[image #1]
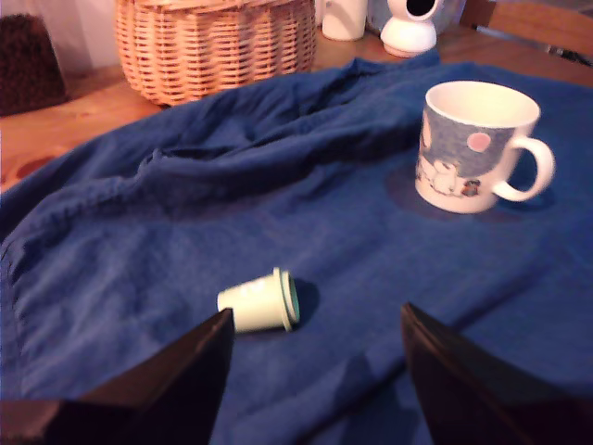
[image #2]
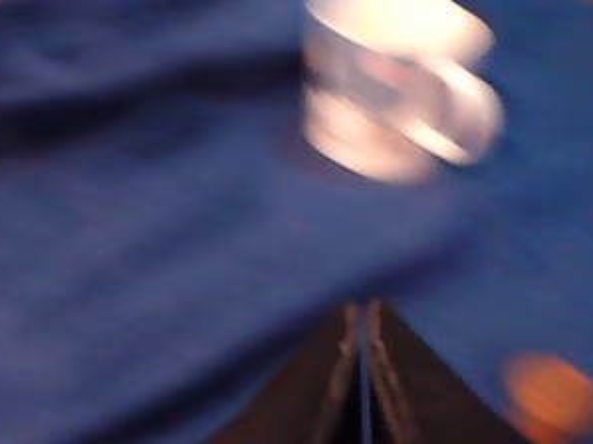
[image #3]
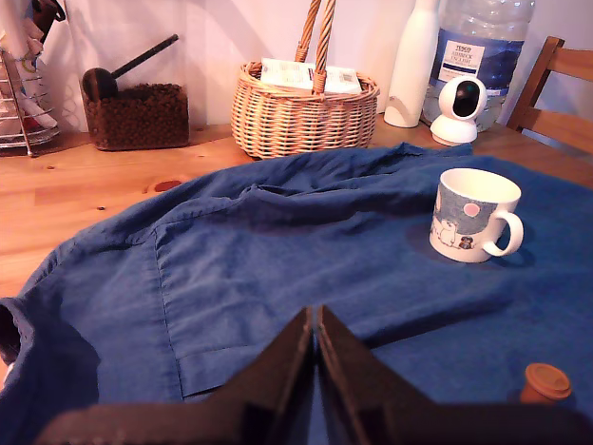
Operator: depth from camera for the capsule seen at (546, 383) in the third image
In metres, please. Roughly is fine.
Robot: Around 0.31 m.
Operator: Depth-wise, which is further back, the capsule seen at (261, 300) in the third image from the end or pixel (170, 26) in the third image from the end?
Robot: Pixel (170, 26) in the third image from the end.
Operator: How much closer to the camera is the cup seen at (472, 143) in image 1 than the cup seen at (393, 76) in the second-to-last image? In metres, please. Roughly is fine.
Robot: 0.14 m.
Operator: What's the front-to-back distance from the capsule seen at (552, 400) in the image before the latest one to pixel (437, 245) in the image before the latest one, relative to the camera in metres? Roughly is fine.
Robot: Around 0.08 m.
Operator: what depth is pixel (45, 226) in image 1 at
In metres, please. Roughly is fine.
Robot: Around 0.29 m.
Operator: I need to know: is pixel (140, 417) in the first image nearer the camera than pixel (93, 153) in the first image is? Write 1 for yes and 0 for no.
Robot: 1
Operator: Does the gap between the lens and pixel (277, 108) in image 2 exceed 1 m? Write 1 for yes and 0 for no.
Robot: 0
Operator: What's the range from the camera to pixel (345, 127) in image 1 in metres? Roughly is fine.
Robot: Around 0.35 m.
